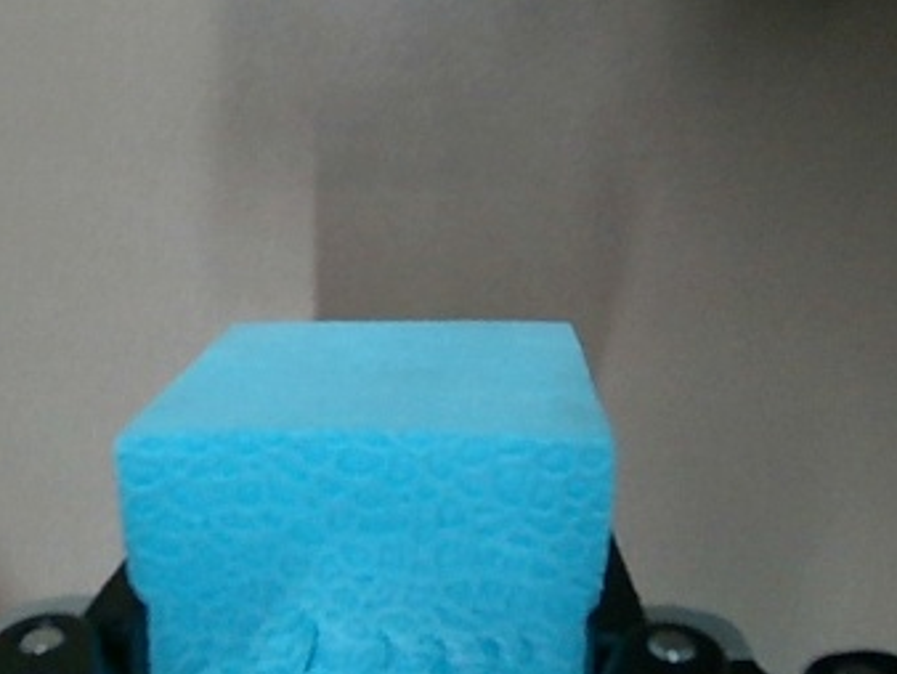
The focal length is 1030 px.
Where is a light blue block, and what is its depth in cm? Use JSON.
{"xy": [367, 508], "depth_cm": 12.0}
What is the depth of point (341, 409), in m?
0.127
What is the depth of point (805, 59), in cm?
21.8
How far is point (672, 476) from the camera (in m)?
0.228
